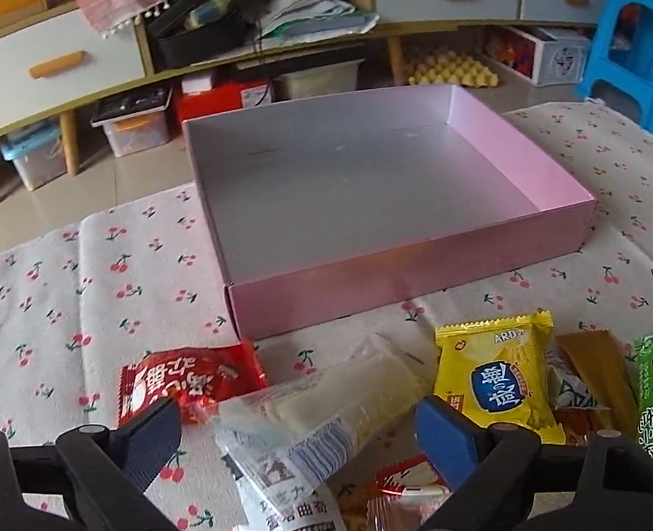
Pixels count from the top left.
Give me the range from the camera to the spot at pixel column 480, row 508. ~2.6 inches
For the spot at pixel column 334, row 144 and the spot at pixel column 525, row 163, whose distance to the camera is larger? the spot at pixel column 334, row 144
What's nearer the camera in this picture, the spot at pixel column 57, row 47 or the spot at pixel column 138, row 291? the spot at pixel column 138, row 291
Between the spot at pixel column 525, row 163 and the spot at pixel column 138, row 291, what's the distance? ~11.8 inches
